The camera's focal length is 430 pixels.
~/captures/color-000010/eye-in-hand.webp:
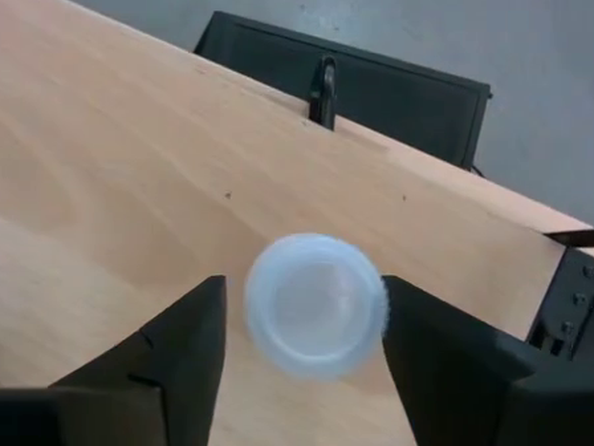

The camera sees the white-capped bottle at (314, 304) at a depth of 9.5 centimeters.
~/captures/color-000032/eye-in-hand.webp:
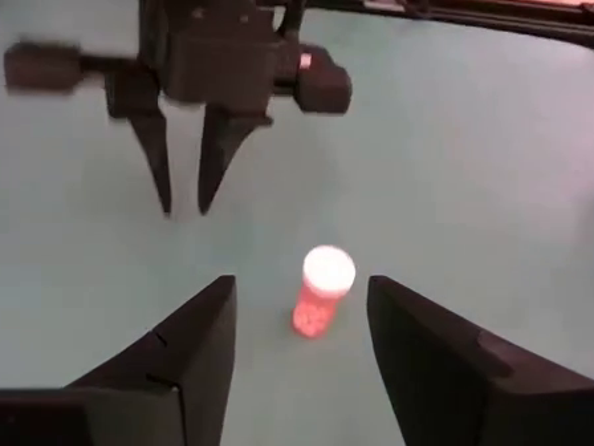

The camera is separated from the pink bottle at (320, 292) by 20.7 centimeters.
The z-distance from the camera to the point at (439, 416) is 7.5 centimeters.
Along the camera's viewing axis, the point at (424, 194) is 34.6 centimeters out.
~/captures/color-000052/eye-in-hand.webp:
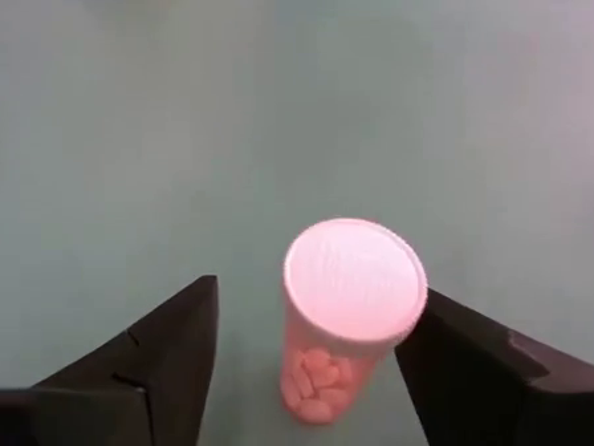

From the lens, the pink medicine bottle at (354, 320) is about 7.0 centimeters away.
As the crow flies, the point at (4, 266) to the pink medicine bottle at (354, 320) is 13.5 centimeters.
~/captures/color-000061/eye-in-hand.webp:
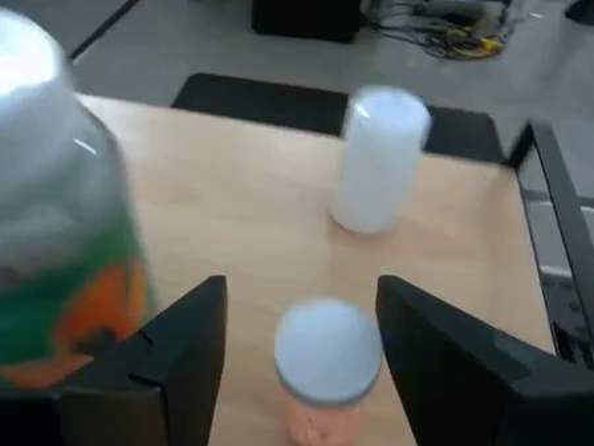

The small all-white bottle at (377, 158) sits 18.0 centimeters from the camera.
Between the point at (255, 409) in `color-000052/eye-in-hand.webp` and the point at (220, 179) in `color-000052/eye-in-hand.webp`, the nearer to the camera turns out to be the point at (255, 409) in `color-000052/eye-in-hand.webp`.
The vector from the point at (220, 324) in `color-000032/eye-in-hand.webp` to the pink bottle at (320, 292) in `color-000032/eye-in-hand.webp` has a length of 13.0 centimeters.
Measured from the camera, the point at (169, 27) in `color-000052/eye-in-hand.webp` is 26.0 centimeters away.
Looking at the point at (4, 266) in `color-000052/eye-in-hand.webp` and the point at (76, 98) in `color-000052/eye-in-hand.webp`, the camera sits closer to the point at (4, 266) in `color-000052/eye-in-hand.webp`.
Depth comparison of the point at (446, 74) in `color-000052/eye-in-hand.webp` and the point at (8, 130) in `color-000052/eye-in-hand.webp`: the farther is the point at (446, 74) in `color-000052/eye-in-hand.webp`.
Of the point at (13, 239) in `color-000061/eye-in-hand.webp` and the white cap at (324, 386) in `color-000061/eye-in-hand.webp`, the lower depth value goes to the point at (13, 239) in `color-000061/eye-in-hand.webp`.
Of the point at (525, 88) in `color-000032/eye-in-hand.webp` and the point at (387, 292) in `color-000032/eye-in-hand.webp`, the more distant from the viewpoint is the point at (525, 88) in `color-000032/eye-in-hand.webp`.
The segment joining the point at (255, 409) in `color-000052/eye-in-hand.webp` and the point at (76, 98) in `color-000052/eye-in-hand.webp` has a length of 17.4 centimeters.
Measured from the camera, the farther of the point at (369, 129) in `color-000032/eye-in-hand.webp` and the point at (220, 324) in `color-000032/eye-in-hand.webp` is the point at (369, 129) in `color-000032/eye-in-hand.webp`.
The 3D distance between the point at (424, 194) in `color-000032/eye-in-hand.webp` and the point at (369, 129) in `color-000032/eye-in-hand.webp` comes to 8.0 centimeters.
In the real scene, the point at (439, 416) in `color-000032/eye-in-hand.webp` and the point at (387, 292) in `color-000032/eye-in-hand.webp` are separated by 2.8 centimeters, point to point.
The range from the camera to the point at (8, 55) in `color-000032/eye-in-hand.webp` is 18.1 centimeters.
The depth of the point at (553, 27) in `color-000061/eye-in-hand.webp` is 279.9 centimeters.
